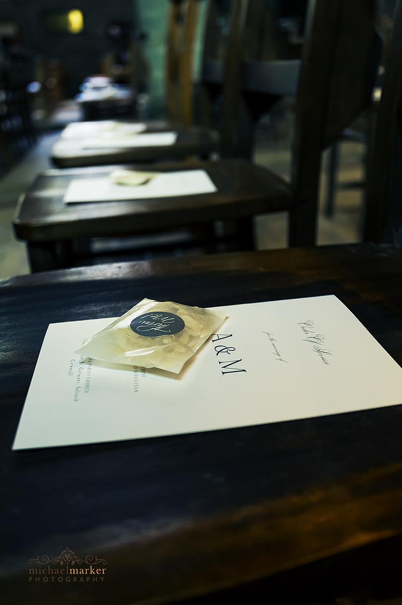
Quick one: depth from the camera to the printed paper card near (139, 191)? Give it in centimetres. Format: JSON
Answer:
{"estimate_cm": 74.4}
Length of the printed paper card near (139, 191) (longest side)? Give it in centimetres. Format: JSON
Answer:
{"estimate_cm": 18.4}
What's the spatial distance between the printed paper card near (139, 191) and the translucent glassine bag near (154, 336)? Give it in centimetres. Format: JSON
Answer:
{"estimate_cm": 36.4}
